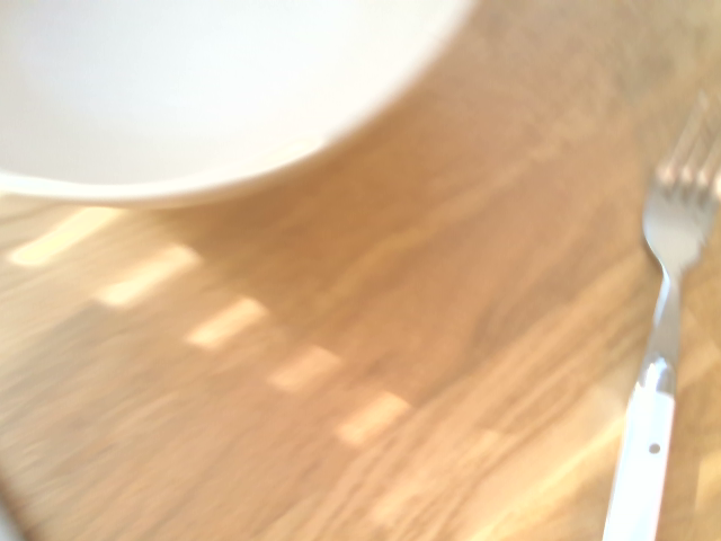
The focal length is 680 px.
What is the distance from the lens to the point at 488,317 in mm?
246

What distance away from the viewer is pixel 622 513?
0.779 feet

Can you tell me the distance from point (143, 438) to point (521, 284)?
142 mm

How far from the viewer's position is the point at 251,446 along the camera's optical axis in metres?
0.233

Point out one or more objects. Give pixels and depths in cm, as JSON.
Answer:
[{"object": "fork", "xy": [659, 372], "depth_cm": 24.7}]

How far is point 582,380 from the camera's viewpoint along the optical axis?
9.66 inches

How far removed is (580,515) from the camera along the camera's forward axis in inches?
9.40

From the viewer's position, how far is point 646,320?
250 millimetres

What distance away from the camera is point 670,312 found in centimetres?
25.1

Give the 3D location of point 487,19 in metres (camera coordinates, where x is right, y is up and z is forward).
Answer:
(0.048, 0.093, 0.262)

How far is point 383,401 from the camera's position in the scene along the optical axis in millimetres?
239

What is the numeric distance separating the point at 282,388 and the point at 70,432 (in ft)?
0.232

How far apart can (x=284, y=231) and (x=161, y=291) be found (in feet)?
0.155

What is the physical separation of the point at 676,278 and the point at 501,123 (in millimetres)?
86

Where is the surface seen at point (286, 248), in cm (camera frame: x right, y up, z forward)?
(-2.7, 0.6, 24.4)
